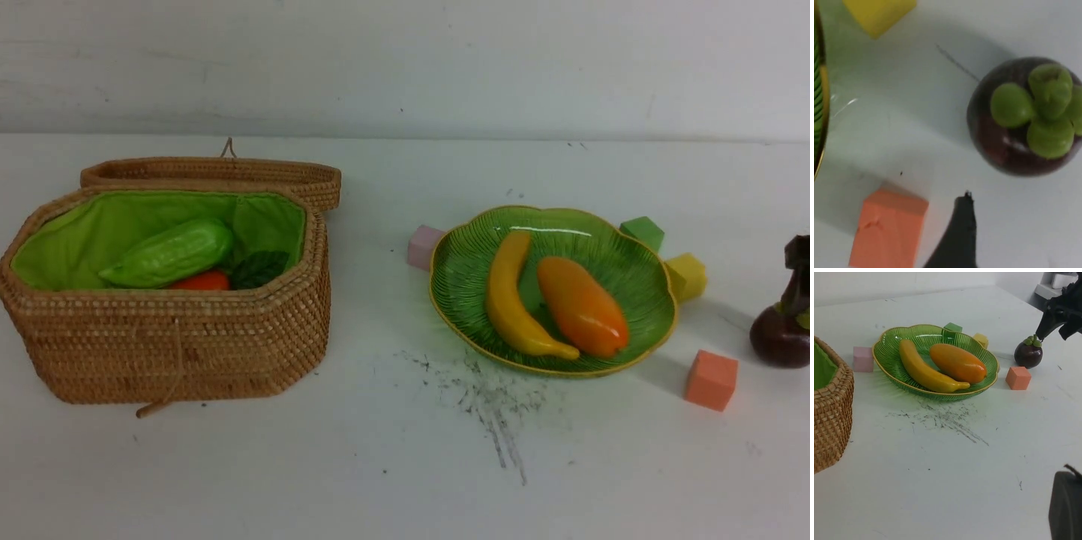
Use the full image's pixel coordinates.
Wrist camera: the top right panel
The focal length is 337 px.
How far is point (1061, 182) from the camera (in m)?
0.216
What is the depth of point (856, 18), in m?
0.192
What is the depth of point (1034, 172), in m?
0.174
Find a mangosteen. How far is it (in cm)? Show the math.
Location: (1025, 119)
Edges: (992, 164), (1065, 67)
Size in pixels = sqrt((1065 - 992)^2 + (164 - 67)^2) = 121 px
True size: about 6.1 cm
Distance from the camera = focal length * true size / size in pixels = 337 * 6.1 / 121 = 17.0 cm
